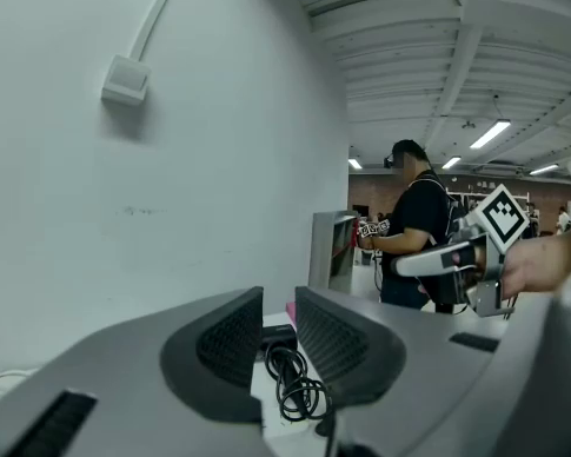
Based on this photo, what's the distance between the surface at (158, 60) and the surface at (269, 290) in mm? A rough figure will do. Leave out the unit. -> 899
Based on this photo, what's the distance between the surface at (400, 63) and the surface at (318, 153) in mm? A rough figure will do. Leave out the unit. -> 1603
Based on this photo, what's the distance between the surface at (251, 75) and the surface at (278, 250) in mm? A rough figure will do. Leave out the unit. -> 736
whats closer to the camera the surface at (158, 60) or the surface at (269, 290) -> surface at (158, 60)
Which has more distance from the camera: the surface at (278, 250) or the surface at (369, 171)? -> surface at (369, 171)
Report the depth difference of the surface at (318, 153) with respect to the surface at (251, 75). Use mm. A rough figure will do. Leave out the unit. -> 588
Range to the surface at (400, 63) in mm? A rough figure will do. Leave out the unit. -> 1218
